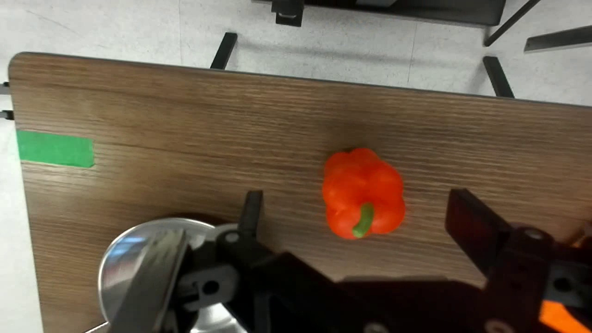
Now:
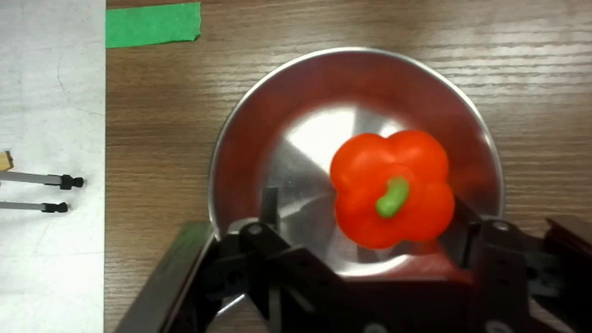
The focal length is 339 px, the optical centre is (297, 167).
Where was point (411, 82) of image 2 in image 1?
hidden
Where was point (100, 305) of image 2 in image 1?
hidden
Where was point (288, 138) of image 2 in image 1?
hidden
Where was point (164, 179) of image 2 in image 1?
[74, 257]
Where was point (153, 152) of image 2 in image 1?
[65, 239]
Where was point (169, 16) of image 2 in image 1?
[68, 145]
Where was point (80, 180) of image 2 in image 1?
hidden
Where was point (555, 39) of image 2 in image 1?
hidden
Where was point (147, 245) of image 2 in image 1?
[66, 293]
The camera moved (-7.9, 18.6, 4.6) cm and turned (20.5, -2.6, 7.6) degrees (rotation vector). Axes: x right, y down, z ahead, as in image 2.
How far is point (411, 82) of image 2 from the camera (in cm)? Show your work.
In image 1: hidden, so can't triangulate
Depth ≈ 16.7 cm
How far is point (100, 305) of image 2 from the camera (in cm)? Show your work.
In image 1: hidden, so can't triangulate
Depth ≈ 92.4 cm
